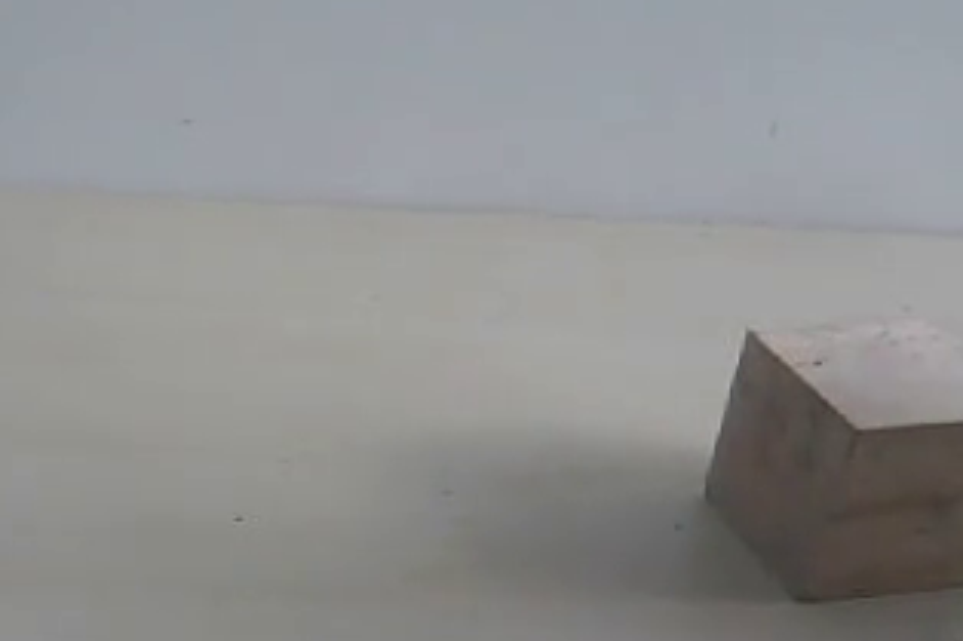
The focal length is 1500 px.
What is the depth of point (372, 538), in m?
0.456
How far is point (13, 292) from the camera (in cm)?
58.8
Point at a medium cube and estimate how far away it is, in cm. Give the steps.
Location: (872, 458)
Edges: (863, 326), (885, 592)
Size in pixels = √((885 − 863)² + (592 − 326)²) = 267 px
Physical size ≈ 7.7 cm
Depth = focal length × physical size ÷ size in pixels = 1500 × 7.7 ÷ 267 = 43.3 cm
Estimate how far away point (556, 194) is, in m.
0.673
